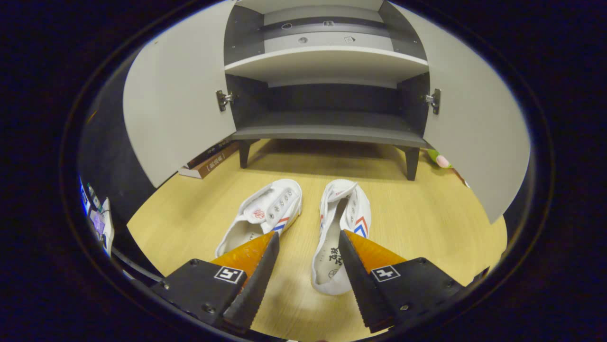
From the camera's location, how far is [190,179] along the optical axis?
0.410m

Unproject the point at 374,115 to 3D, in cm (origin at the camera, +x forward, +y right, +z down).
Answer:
(41.5, 22.5, -21.8)

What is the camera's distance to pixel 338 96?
458mm

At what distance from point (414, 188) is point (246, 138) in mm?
433

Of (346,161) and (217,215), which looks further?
(346,161)

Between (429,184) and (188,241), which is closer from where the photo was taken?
(188,241)

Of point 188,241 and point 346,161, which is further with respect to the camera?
point 346,161

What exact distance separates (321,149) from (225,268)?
466 mm

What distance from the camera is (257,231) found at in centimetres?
20.9

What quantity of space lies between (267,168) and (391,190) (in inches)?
13.12

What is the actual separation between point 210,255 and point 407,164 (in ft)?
1.587

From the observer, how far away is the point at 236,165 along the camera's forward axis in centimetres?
45.8

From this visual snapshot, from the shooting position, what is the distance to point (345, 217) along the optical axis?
194mm

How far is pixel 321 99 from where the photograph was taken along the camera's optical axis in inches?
19.02

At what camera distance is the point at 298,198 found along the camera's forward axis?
0.269 meters

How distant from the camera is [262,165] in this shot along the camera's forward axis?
1.450 ft

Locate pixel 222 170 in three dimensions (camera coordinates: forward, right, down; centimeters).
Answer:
(44.0, -26.5, -1.7)

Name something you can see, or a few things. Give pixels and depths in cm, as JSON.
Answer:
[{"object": "shoe cabinet", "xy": [327, 128], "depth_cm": 31.2}]
